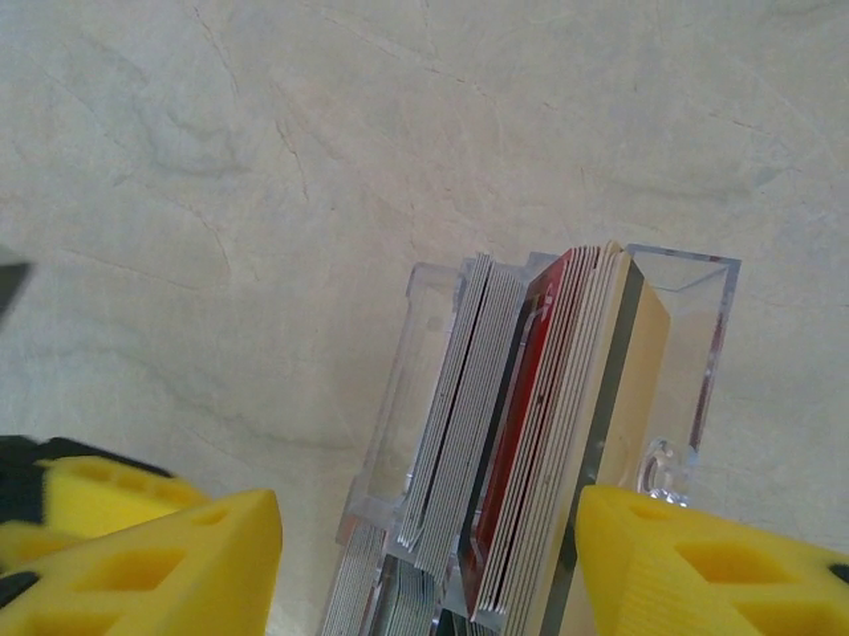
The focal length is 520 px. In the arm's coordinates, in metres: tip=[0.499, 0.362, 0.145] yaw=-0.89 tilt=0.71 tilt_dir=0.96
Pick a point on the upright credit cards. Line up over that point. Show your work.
Upright credit cards: at (531, 398)
Going straight down, the gripper lands at: (468, 489)
Offset right in the image ≈ 0.019 m
Offset up in the image ≈ 0.022 m
Image right, in the arm's axes = (cos(yaw), sin(yaw)) = (cos(-0.89), sin(-0.89)) = (0.629, -0.777)
Image up, in the arm's axes = (-sin(yaw), cos(yaw)) = (0.777, 0.629)
Move = offset right × image right + offset up × image up = 0.019 × (0.629, -0.777) + 0.022 × (0.777, 0.629) = (0.029, -0.001) m
Target = tip + move = (0.499, 0.362) + (0.029, -0.001) = (0.528, 0.361) m
Length of the move = √(0.029² + (-0.001)²) = 0.029 m
Lined up before the move (within 0.02 m)? 0.029 ≥ 0.02, so no
